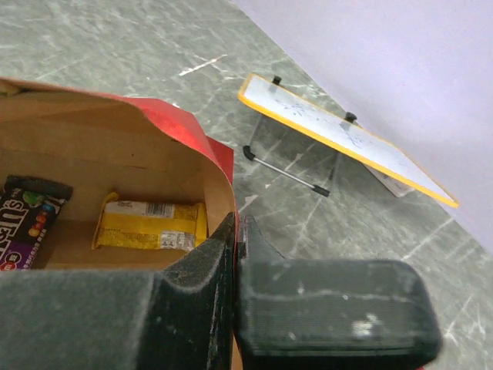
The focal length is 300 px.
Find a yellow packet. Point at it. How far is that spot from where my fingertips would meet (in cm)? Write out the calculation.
Where the fingertips would meet: pixel (246, 217), depth ≈ 14.9 cm
Yellow packet: pixel (141, 225), depth ≈ 31.4 cm
Ahead = object depth - fingertip depth = 31.4 - 14.9 = 16.5 cm
Right of the fingertips ≈ -11.2 cm
Down from the fingertips ≈ 2.7 cm
Total distance = √(ahead² + right² + down²) = √(16.5² + (-11.2)² + 2.7²) = 20.1 cm
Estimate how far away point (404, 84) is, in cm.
48.6
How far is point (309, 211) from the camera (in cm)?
45.5
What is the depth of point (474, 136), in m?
0.460
